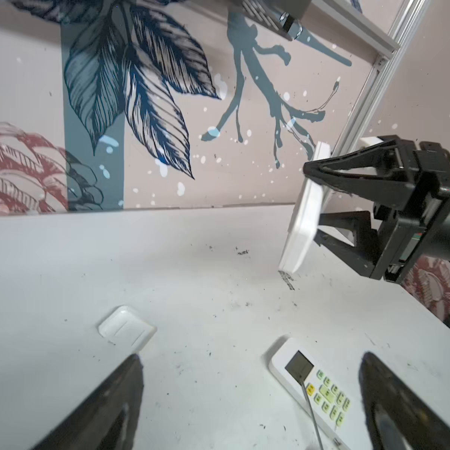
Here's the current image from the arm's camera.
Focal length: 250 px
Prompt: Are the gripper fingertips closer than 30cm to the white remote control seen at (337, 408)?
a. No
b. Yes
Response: b. Yes

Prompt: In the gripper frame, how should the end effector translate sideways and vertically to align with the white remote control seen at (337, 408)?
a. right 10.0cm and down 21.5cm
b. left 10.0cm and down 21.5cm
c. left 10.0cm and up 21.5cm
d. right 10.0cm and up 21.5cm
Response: a. right 10.0cm and down 21.5cm

